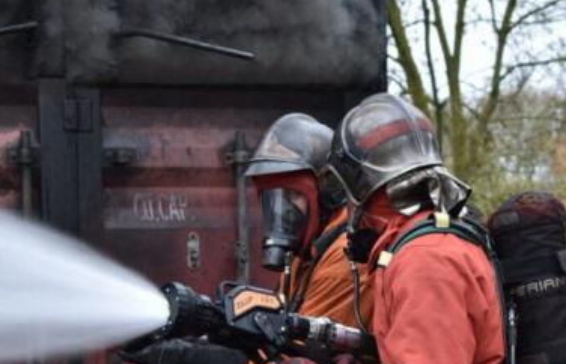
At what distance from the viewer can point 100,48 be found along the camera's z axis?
5952 mm

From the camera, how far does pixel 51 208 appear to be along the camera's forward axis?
5868 mm

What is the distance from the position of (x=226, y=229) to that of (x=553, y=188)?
14.2 m

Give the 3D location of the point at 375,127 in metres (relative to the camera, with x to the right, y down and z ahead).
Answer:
(0.25, -0.15, 3.79)

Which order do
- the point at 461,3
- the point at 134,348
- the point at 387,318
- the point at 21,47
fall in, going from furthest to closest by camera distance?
the point at 461,3
the point at 21,47
the point at 134,348
the point at 387,318

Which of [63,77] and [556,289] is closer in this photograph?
[556,289]

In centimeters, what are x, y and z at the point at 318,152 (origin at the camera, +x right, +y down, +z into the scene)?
(12, -10, 476)

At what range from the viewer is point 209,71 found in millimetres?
6077

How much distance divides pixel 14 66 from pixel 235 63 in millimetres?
931

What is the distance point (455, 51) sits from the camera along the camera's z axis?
18.1m

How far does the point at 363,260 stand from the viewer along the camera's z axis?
12.7ft

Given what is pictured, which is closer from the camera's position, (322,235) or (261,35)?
(322,235)

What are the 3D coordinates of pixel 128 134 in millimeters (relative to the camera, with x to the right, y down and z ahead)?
(-658, -202, 6038)

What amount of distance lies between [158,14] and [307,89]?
0.74 meters

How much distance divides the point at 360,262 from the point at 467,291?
543mm

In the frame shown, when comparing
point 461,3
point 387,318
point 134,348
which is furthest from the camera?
point 461,3

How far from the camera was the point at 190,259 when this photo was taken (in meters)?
6.04

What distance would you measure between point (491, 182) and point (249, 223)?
12468 mm

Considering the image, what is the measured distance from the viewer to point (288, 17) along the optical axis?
6.15 metres

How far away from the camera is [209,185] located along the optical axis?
241 inches

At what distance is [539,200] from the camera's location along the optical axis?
3.86 m

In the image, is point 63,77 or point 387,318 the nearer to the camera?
point 387,318

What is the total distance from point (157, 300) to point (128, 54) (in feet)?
6.40
